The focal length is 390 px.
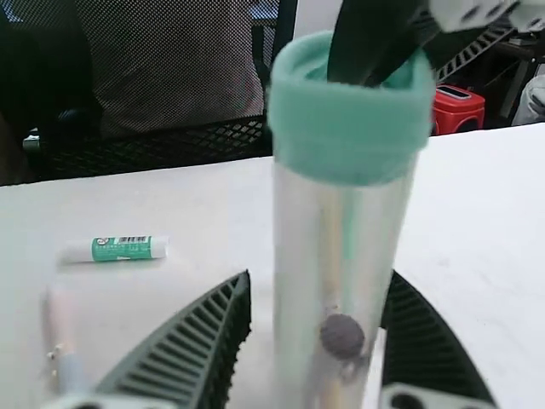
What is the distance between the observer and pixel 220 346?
0.10 meters

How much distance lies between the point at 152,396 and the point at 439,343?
0.232ft

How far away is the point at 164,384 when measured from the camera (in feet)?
0.28

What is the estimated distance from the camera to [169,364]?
0.301 ft

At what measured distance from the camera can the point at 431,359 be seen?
0.10 meters

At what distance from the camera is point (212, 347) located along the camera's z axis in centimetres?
9.8

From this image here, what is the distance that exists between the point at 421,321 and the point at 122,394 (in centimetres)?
7.8

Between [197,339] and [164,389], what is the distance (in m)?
0.02

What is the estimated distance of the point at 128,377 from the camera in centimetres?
8.7

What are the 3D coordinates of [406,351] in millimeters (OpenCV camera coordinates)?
(36, 38, 97)

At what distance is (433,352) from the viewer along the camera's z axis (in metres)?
0.10

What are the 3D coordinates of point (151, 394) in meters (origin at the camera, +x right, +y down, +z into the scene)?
(-0.025, 0.042, 0.084)

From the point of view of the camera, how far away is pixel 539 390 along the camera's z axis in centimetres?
23.3

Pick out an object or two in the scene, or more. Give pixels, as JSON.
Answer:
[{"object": "pouch", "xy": [341, 128]}]
